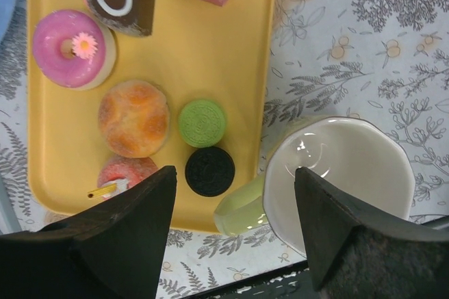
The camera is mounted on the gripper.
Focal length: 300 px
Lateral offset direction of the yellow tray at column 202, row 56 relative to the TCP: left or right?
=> Left
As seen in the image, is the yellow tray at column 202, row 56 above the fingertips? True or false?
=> True
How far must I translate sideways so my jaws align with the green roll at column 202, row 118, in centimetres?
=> Left by 3.0 cm
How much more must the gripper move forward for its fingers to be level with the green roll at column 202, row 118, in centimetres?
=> 10.3 cm
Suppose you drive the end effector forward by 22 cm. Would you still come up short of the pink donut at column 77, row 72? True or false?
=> False
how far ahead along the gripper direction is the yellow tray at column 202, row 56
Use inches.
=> 5.8 in
